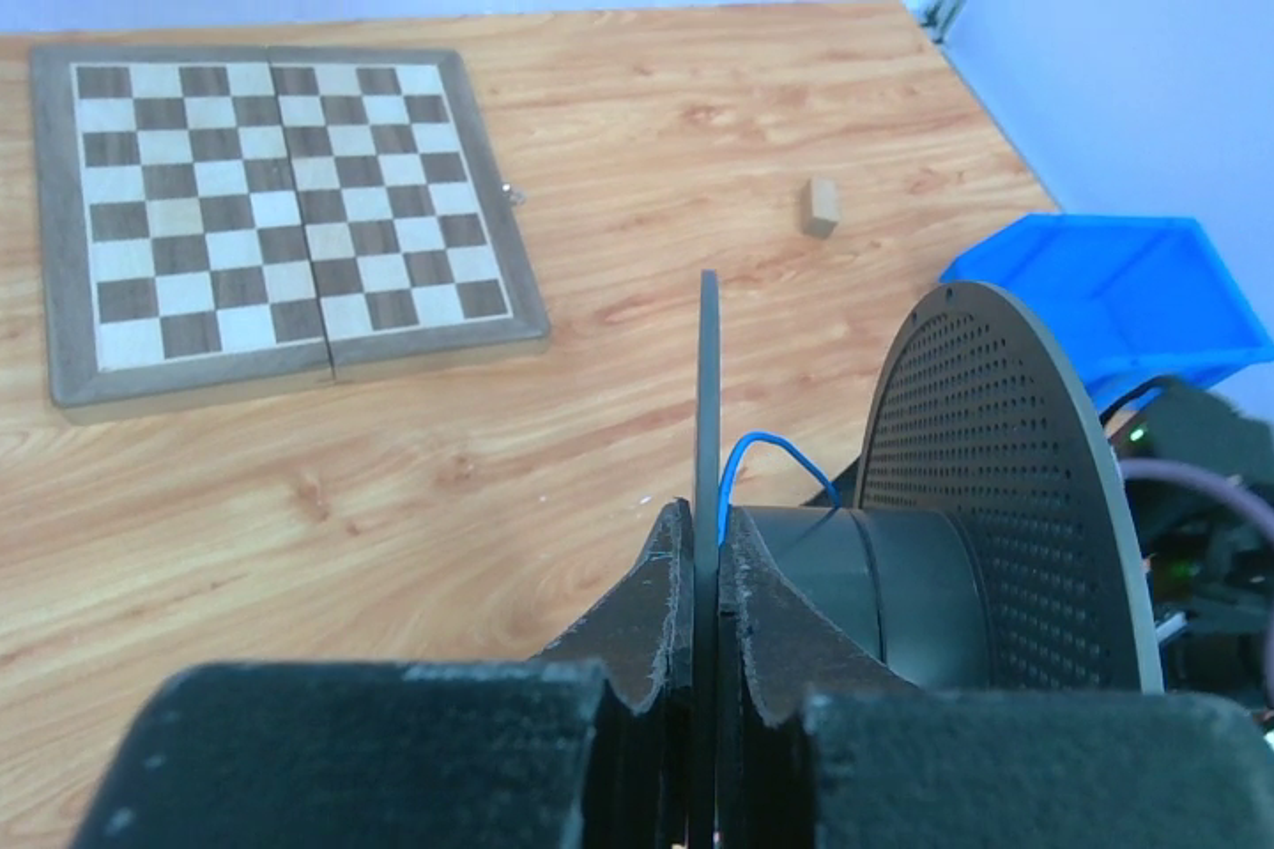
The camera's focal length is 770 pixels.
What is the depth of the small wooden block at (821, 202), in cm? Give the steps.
Actual size ≈ 5.6 cm
Opposite edges: (821, 177), (821, 237)
Size in pixels = 237 - 177 = 60 px
Depth = focal length × actual size / size in pixels = 770 × 5.6 / 60 = 71.9 cm
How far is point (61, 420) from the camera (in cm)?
44.1
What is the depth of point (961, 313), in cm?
17.9
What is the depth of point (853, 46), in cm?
85.7
